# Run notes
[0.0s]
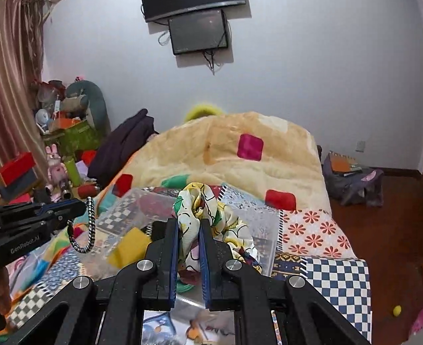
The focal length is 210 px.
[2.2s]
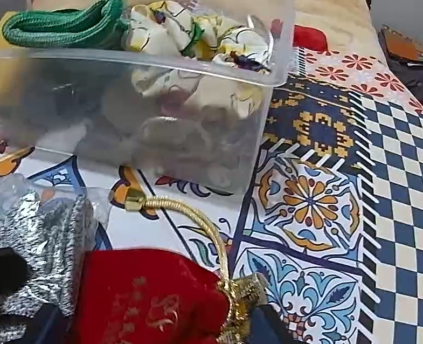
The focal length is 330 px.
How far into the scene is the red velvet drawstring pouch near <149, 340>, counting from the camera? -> 0.10 meters
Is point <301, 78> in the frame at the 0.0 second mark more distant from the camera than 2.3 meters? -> no
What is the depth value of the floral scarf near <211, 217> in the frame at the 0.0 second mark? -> 0.13 meters
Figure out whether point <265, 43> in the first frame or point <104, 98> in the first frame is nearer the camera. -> point <265, 43> in the first frame
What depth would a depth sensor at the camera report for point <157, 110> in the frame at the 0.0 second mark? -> 1.59 meters
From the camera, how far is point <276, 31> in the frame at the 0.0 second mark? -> 1.10 meters
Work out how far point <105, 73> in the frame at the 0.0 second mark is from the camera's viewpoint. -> 1.49 meters
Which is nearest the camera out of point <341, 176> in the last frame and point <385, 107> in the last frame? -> point <341, 176> in the last frame
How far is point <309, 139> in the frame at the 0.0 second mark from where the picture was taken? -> 0.72 meters
